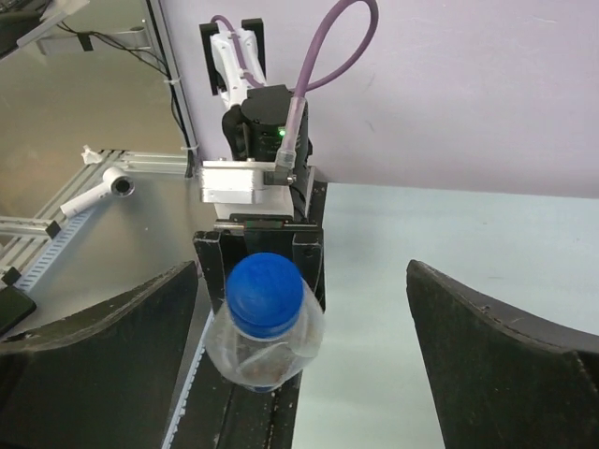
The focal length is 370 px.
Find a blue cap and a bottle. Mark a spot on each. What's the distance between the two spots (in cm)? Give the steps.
Blue cap: pixel (265, 284), depth: about 14.3 cm
Bottle: pixel (265, 332), depth: about 15.0 cm
Difference in the image plane: about 2.1 cm
Depth difference = 15.0 - 14.3 = 0.7 cm
Total distance = sqrt(difference in the image plane^2 + depth difference^2) = sqrt(2.1^2 + 0.7^2) = 2.2 cm
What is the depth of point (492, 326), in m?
0.08
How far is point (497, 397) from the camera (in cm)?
7.9
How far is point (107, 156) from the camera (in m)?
0.96
